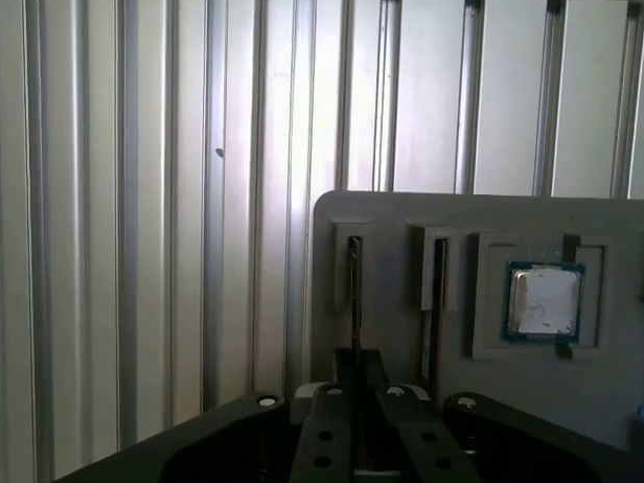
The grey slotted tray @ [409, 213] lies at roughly 0.188m from the camera.
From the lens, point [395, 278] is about 0.189m away.
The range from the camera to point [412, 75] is 0.193m.
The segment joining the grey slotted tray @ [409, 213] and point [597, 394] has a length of 0.130m.
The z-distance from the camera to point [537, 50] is 0.194m.
